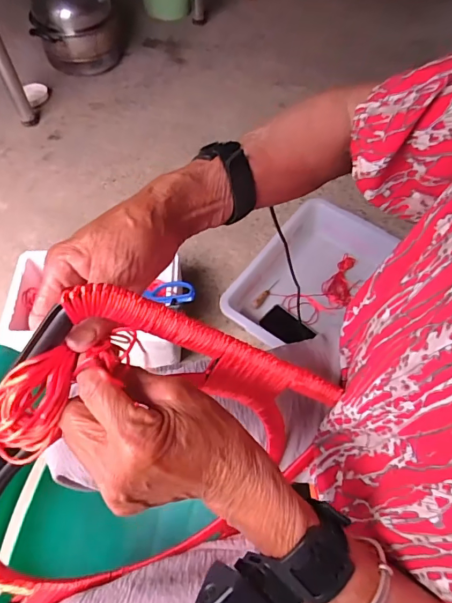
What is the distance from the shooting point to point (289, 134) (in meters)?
0.348

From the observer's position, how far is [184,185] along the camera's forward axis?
0.310 meters

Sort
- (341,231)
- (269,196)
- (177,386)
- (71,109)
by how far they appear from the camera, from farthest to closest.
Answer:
(71,109)
(341,231)
(269,196)
(177,386)

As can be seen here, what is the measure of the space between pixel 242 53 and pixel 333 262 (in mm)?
949

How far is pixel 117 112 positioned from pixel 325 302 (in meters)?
0.952

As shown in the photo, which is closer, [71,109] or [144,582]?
[144,582]

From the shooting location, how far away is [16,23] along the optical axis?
1484 millimetres

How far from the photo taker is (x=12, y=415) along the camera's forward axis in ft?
0.757

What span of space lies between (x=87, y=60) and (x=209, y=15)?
1.778 feet

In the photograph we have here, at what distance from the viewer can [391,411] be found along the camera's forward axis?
30.3cm

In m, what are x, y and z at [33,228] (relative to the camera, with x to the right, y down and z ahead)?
(-0.513, -0.195, 1.139)

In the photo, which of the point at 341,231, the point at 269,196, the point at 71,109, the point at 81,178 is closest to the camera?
the point at 269,196

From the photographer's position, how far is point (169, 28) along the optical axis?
1.626 meters

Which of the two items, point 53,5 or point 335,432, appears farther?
point 53,5

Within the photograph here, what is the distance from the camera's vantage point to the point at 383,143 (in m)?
0.332

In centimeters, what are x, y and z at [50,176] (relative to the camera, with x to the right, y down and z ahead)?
(-49.7, -35.5, 121.3)

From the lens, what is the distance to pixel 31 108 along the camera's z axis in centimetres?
136.3

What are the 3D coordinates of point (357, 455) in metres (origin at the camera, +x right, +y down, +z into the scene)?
(0.115, 0.135, 0.362)

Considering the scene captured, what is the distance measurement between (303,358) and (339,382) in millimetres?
45

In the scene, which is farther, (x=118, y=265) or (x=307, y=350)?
(x=307, y=350)

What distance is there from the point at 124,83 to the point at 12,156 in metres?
0.466

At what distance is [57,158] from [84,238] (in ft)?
3.769

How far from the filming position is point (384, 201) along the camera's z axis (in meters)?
0.385
